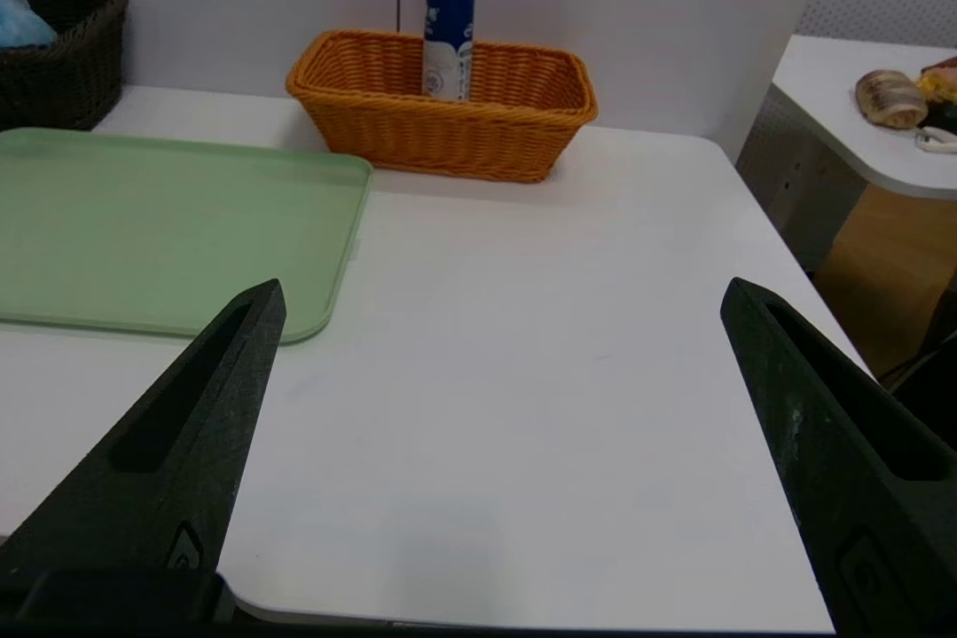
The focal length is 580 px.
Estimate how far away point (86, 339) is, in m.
0.388
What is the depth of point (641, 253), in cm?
51.2
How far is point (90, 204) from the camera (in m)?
0.503
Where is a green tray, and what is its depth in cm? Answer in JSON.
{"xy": [74, 228], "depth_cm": 47.5}
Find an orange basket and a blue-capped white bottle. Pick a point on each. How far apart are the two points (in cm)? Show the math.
Orange basket: at (496, 137), depth ≈ 53.9 cm
Blue-capped white bottle: at (441, 35), depth ≈ 54.5 cm
Difference across the image ≈ 11.2 cm
Depth difference = 54.5 - 53.9 = 0.6 cm
Distance = √(difference across the image² + depth difference²) = √(11.2² + 0.6²) = 11.2 cm
